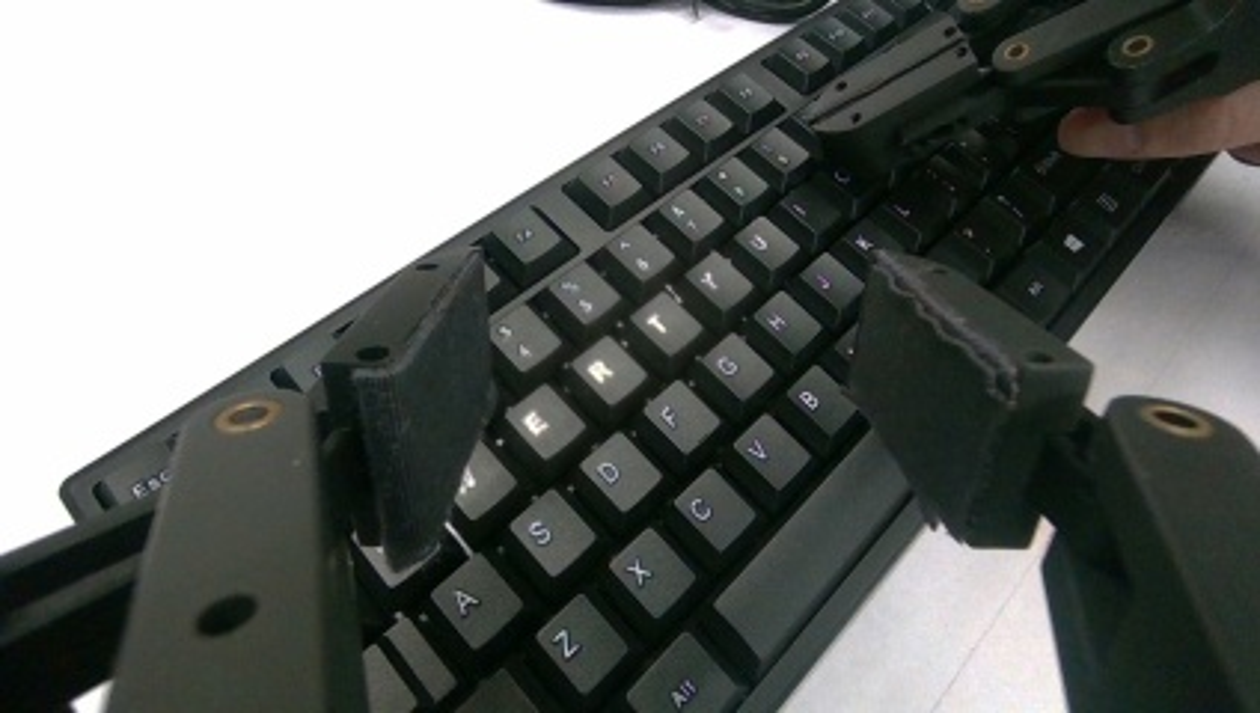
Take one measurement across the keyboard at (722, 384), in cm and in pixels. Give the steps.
True span ≈ 12.6 cm
Opposite edges: (501, 210), (912, 533)
Span in pixels = sqrt((912 - 501)^2 + (533 - 210)^2) = 523 px
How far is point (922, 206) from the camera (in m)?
0.181
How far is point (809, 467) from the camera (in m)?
0.144
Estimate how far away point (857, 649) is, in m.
0.143
